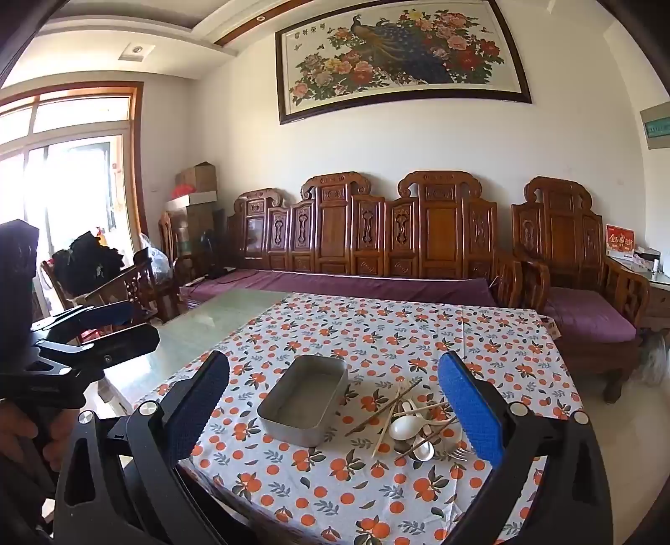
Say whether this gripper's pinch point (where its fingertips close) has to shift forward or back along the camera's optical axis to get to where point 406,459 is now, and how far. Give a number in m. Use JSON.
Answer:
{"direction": "forward", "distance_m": 0.211}

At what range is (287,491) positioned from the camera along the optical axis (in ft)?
0.98

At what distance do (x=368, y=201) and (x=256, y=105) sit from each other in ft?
4.42

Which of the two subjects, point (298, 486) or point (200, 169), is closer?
point (298, 486)

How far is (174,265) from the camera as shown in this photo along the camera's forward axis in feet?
5.65

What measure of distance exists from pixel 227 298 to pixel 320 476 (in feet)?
3.21

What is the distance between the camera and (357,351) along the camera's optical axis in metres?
0.67

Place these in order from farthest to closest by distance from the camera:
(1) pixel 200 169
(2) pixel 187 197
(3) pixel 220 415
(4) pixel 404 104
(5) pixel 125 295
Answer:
(1) pixel 200 169 > (2) pixel 187 197 > (4) pixel 404 104 > (5) pixel 125 295 > (3) pixel 220 415

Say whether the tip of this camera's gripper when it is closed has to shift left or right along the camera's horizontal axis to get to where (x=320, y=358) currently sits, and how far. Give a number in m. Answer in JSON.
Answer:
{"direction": "left", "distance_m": 0.031}

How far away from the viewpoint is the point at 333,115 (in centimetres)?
156.2

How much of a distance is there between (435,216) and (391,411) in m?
1.29

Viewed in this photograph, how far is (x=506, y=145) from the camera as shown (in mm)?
1158

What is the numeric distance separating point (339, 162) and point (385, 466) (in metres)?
1.75

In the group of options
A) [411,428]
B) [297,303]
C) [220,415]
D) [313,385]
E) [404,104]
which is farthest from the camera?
[404,104]

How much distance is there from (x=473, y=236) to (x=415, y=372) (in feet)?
3.68

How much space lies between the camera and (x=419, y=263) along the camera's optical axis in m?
1.51

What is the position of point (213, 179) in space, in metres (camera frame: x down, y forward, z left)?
(-0.998, 2.156, 1.154)

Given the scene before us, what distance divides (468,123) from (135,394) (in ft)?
6.62

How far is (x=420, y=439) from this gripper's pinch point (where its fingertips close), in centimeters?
36.6

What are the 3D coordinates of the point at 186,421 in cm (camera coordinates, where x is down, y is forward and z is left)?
(5.0, 7.3, 5.3)

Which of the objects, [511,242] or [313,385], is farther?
[511,242]

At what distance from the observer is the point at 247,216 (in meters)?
2.08

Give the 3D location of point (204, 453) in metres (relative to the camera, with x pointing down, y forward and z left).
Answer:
(0.317, 0.358, 0.240)

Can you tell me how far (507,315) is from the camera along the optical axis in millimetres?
728

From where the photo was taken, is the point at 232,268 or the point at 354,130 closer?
the point at 354,130

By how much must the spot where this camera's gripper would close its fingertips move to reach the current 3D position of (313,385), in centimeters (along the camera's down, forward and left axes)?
(19.5, 42.2, 4.6)

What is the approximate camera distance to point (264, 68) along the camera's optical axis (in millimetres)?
1611
